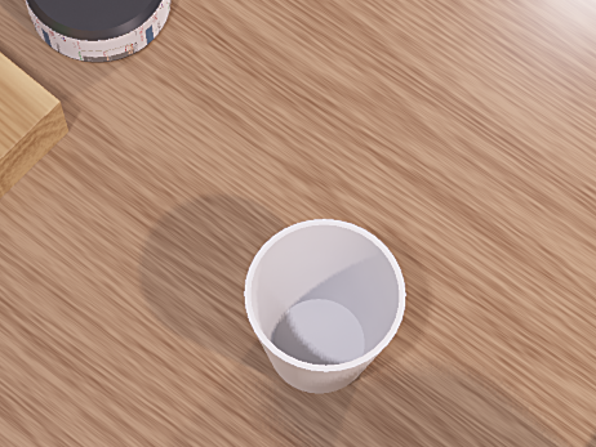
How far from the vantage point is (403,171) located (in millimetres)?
861

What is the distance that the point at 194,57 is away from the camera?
34.86 inches

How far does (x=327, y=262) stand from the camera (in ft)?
2.590

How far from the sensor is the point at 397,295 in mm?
746

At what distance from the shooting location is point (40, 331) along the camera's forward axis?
82.1 centimetres

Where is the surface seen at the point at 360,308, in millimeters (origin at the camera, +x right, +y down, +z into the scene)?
(34, 46, 812)

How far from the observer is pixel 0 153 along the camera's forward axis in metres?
0.815

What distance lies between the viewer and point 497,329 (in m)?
0.827

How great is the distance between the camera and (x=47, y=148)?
856 millimetres

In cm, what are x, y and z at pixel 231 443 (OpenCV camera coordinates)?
(-3.6, 11.9, 80.0)

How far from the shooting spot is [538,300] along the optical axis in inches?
32.84
